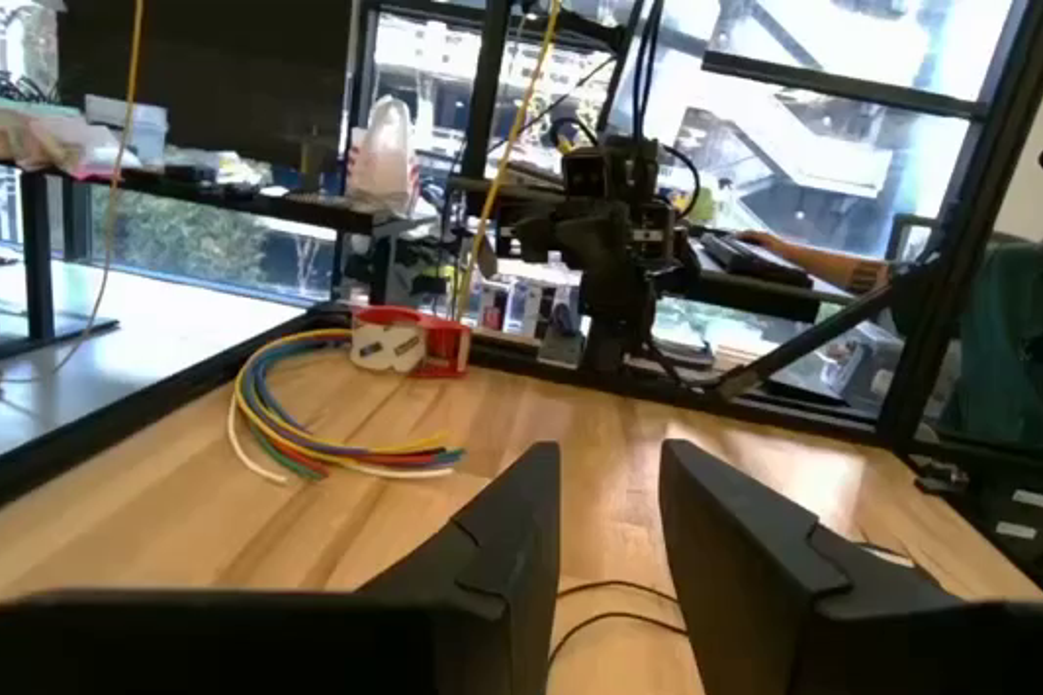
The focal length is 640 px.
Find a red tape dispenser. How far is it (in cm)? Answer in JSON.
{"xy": [411, 343], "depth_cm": 70.7}
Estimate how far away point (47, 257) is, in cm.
264.3
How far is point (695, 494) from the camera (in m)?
0.081
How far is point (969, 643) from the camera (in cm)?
3.6
